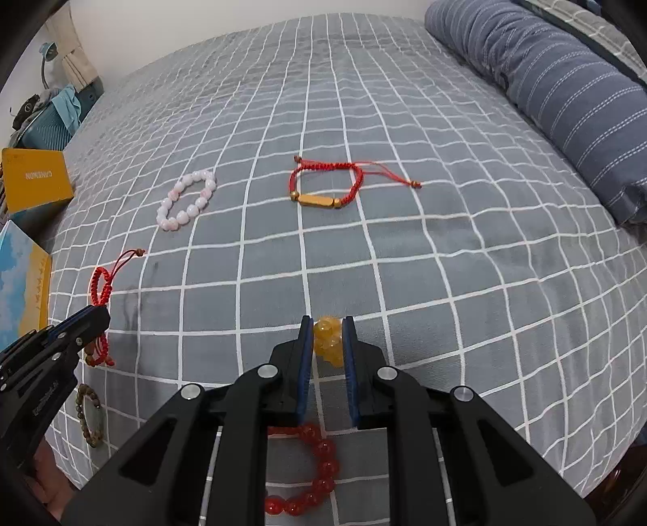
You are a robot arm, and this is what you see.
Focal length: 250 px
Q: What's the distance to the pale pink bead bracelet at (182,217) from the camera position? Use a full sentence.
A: The pale pink bead bracelet at (182,217) has a depth from the camera of 20 cm.
